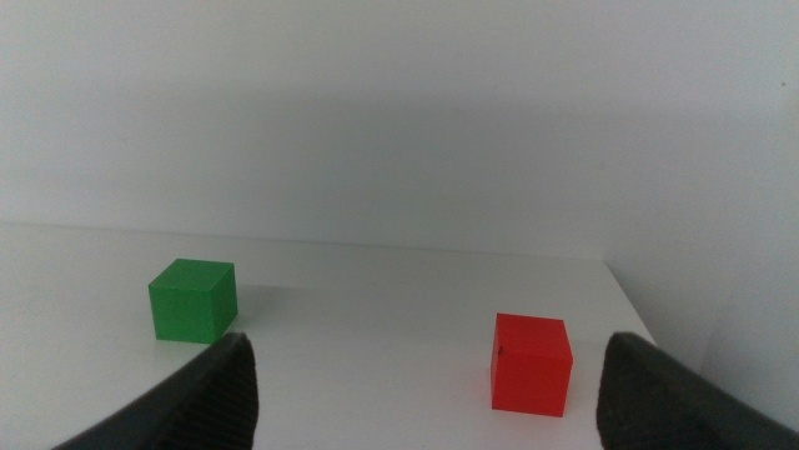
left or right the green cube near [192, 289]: Left
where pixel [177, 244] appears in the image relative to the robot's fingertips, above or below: Above
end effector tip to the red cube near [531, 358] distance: 28cm
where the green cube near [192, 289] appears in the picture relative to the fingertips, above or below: Above
